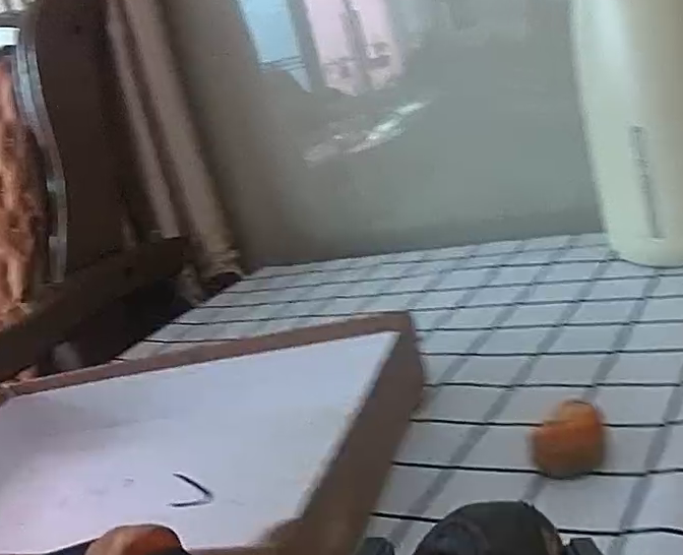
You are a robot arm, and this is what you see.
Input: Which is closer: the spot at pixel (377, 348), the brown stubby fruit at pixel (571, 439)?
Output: brown stubby fruit at pixel (571, 439)
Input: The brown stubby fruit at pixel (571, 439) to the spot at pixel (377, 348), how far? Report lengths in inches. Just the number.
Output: 6.0
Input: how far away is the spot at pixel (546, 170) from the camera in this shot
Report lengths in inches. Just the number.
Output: 26.6
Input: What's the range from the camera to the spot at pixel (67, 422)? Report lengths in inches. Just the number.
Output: 20.8
